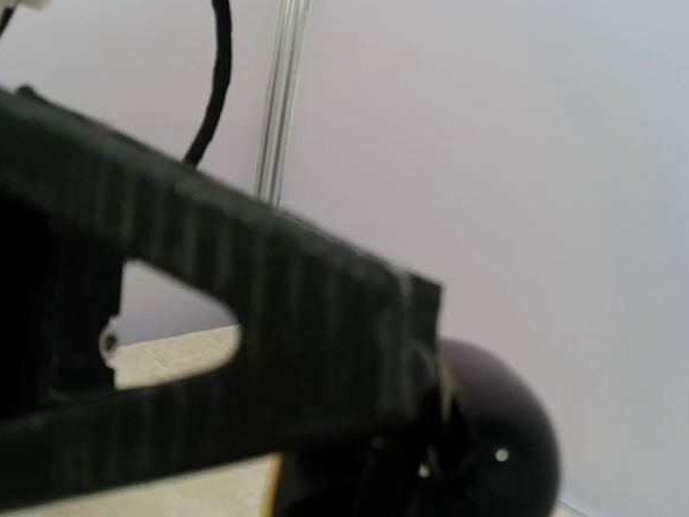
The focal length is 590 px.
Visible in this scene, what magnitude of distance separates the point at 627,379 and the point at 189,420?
0.631m

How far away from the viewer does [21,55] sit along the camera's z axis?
629mm

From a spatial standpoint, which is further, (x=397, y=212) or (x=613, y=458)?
(x=397, y=212)

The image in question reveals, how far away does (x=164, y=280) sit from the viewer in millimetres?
883

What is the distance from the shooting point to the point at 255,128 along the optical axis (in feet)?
3.014

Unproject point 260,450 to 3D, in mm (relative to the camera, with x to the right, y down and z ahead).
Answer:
(-8, 18, 55)

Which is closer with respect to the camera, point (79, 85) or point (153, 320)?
point (79, 85)

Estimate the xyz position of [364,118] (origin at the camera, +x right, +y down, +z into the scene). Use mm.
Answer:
(29, -195, 817)

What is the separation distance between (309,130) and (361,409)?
87.1 cm

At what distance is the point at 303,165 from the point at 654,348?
567 millimetres

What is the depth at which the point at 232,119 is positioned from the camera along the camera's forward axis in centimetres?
88.2

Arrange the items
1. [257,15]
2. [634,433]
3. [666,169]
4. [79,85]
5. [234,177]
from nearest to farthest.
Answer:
[666,169] < [634,433] < [79,85] < [257,15] < [234,177]

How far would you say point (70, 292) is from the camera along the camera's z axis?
89 mm

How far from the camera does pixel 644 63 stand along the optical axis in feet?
1.802

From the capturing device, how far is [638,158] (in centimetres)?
56.5

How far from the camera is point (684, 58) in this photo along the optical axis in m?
0.521

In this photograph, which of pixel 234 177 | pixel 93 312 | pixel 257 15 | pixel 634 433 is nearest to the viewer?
pixel 93 312

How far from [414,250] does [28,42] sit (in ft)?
1.797

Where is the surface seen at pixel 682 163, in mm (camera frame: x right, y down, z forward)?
(332, -93, 534)

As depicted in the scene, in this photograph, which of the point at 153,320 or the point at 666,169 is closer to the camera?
the point at 666,169

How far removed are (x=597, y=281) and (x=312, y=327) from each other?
0.619m

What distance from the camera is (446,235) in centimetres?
74.1

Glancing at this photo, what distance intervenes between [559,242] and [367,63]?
1.205ft
